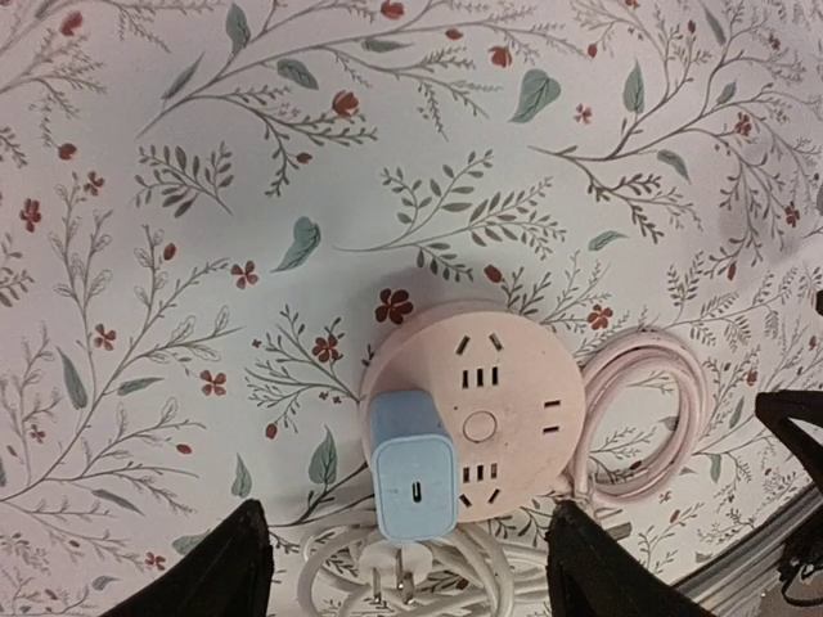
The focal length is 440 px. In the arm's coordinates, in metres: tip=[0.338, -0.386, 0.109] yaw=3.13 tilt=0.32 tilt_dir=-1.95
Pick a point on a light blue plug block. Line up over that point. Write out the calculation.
Light blue plug block: at (413, 446)
Where the gripper would land: (394, 453)
Gap right in the image ≈ 0.006 m
Gap up in the image ≈ 0.002 m
Image right, in the arm's axes = (cos(yaw), sin(yaw)) = (cos(3.13), sin(3.13)) = (-1.000, 0.012)
Image up, in the arm's axes = (-sin(yaw), cos(yaw)) = (-0.012, -1.000)
Move = gap right * image right + gap up * image up = 0.006 * (-1.000, 0.012) + 0.002 * (-0.012, -1.000) = (-0.006, -0.002) m
Goal = tip + move = (0.338, -0.386) + (-0.006, -0.002) = (0.332, -0.388) m
Distance to move = sqrt((-0.006)^2 + (-0.002)^2) = 0.006 m
Lined up to begin with (within 0.02 m)? 0.006 < 0.02, so yes
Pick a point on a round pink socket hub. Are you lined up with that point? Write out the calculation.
Round pink socket hub: at (504, 384)
Where the gripper would land: (394, 453)
Gap right in the image ≈ 0.049 m
Gap up in the image ≈ 0.008 m
Image right, in the arm's axes = (cos(yaw), sin(yaw)) = (cos(3.13), sin(3.13)) = (-1.000, 0.012)
Image up, in the arm's axes = (-sin(yaw), cos(yaw)) = (-0.012, -1.000)
Move = gap right * image right + gap up * image up = 0.049 * (-1.000, 0.012) + 0.008 * (-0.012, -1.000) = (-0.049, -0.007) m
Goal = tip + move = (0.338, -0.386) + (-0.049, -0.007) = (0.289, -0.393) m
Distance to move = sqrt((-0.049)^2 + (-0.007)^2) = 0.049 m
Lined up (within 0.02 m)? 0.049 >= 0.02, so no
